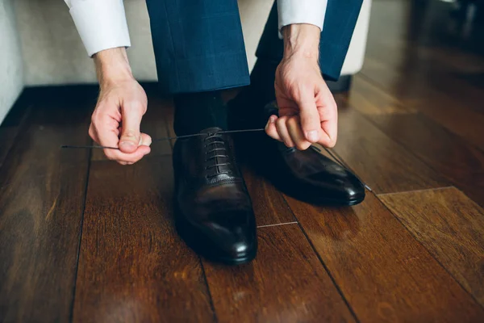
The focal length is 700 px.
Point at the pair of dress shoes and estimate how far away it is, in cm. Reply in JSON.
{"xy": [228, 193], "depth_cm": 94.6}
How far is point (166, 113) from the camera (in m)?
1.36
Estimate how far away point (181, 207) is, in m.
0.96
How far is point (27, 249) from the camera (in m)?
0.92
